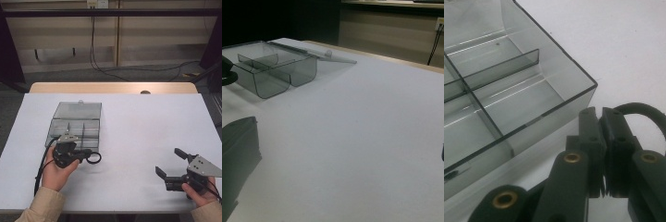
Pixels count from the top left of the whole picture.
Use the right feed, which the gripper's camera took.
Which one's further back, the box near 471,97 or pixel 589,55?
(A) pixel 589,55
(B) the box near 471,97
(A)
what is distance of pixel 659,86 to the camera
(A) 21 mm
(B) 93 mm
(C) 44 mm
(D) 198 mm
(D)
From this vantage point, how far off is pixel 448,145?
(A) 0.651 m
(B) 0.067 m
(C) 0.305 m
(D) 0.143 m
(D)
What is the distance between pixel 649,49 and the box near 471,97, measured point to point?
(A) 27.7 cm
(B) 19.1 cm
(B)
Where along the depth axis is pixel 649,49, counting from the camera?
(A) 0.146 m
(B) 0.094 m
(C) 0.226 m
(C)
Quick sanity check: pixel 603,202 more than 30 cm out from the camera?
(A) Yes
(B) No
(B)
